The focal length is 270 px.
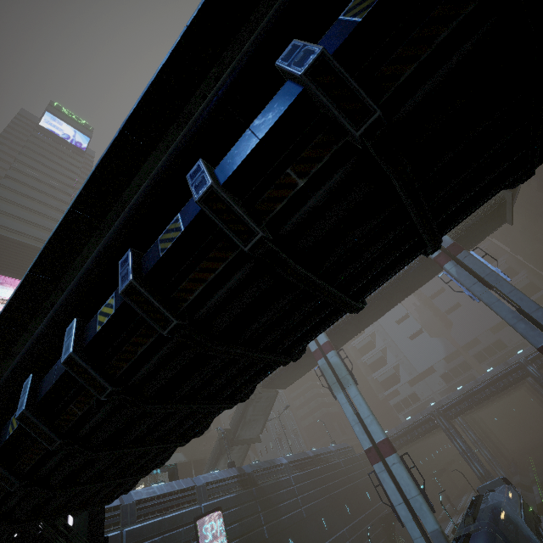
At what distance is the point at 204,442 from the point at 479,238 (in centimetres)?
5212

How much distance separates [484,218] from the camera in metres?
23.8

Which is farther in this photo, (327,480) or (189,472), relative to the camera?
(189,472)

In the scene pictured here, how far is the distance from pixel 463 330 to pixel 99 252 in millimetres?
91901

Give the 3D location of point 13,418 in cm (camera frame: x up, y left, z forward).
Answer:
(-224, 393, 414)

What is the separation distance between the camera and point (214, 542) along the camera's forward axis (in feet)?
65.3

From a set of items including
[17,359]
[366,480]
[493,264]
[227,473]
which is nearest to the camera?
[17,359]

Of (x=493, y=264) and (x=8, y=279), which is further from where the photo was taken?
(x=493, y=264)

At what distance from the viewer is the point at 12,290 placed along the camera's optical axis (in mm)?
49031

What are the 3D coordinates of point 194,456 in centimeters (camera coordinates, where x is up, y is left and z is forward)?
(-2999, 1248, 4412)

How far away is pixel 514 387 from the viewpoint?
1861 inches

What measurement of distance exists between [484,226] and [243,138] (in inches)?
1168

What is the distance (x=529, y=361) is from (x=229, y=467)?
40.6 m

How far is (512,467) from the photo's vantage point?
50281 millimetres

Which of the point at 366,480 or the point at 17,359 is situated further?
the point at 366,480

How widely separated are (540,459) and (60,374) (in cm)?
8601

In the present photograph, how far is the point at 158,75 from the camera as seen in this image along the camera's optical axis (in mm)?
2912

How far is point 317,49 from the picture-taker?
81.5 inches

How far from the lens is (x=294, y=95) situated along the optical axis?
2289 mm

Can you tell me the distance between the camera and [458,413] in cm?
3931

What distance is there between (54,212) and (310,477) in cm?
5200

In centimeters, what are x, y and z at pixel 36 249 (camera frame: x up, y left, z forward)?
(287, 3119, 3597)

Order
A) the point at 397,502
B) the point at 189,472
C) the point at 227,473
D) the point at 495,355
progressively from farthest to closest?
the point at 495,355 → the point at 189,472 → the point at 227,473 → the point at 397,502
